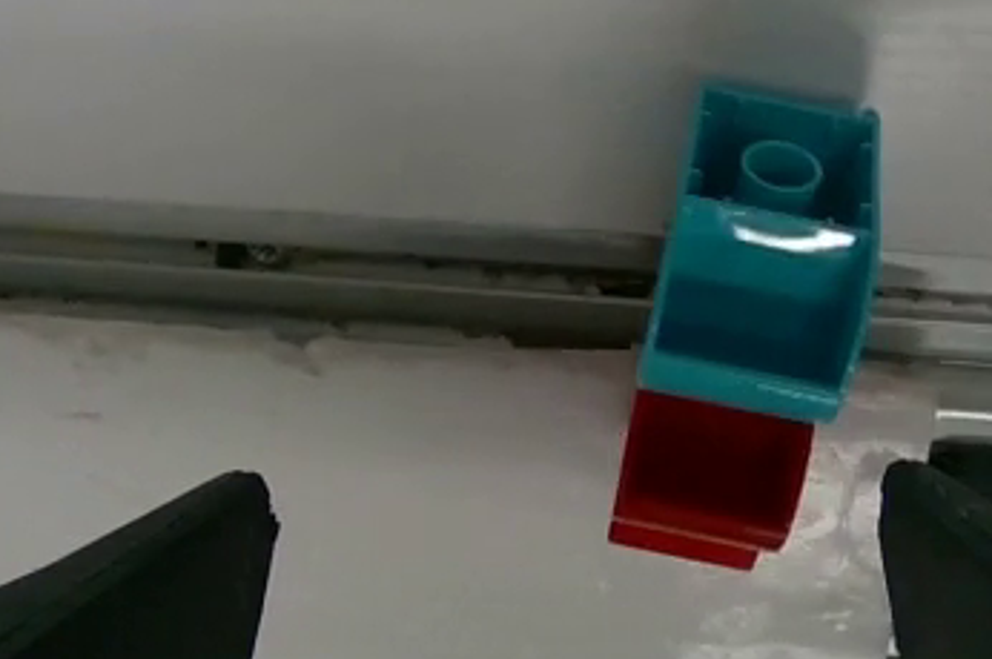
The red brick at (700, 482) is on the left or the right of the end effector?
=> That's right.
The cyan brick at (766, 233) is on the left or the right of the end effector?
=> That's right.
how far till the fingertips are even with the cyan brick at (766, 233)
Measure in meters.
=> Something like 0.045 meters.
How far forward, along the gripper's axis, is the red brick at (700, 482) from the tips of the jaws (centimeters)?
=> That'd be 3.1 centimeters.
